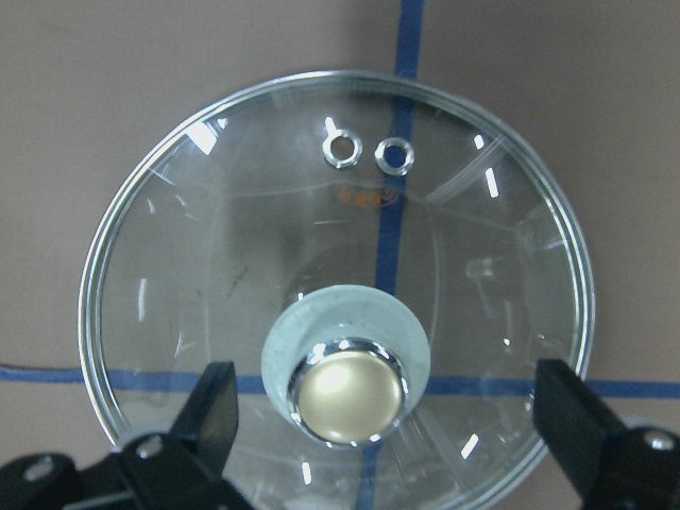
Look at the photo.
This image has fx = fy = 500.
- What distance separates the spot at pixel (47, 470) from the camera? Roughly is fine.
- ~9 centimeters.
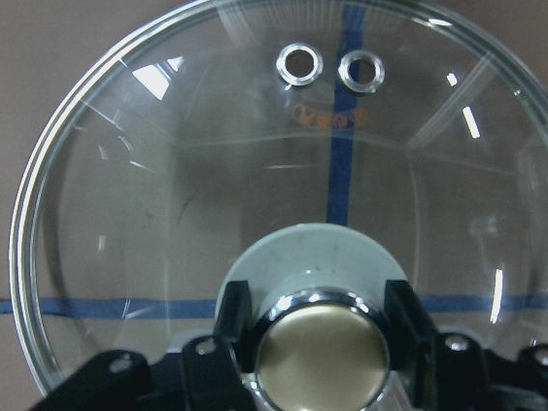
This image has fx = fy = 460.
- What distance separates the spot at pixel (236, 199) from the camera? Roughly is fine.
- ~21 centimeters.
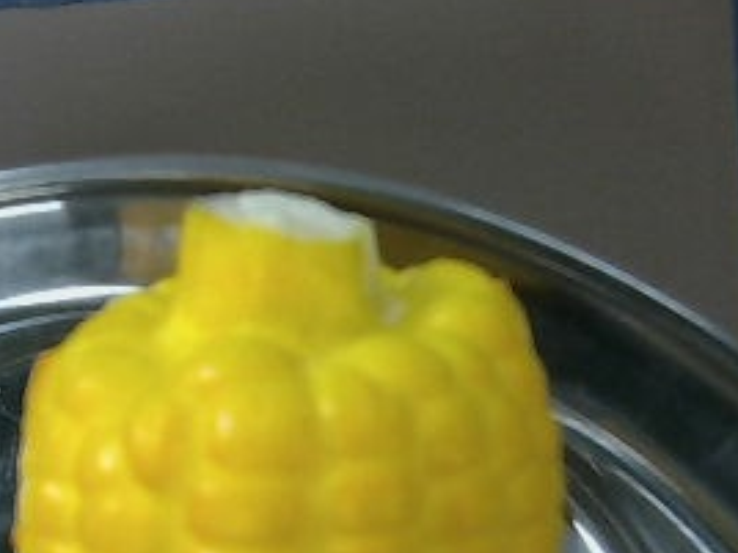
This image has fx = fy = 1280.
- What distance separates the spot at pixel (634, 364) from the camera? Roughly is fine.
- ~16 centimeters.
